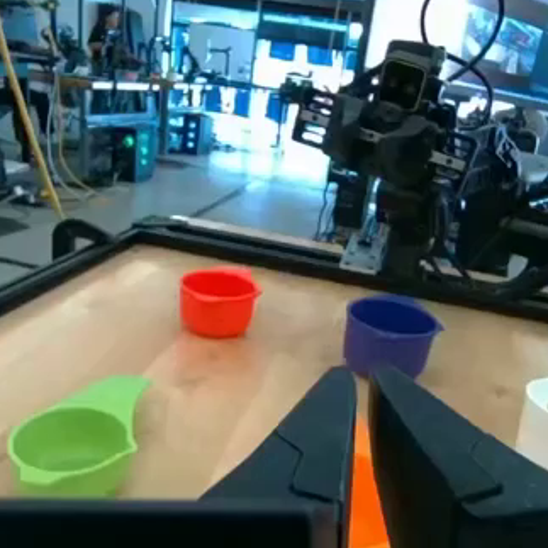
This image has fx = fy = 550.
**i need the depth for the red cup at 209,302**
About 50.6 centimeters.

**Camera distance of the green plastic measuring cup at 73,448?**
About 33.6 centimeters from the camera.

**Could a parallel gripper set to 10 centimeters close around the red cup at 209,302? True or false?**
true

**Find the distance between the red cup at 209,302 and the green plastic measuring cup at 73,448.**
I'd say 19.9 centimeters.

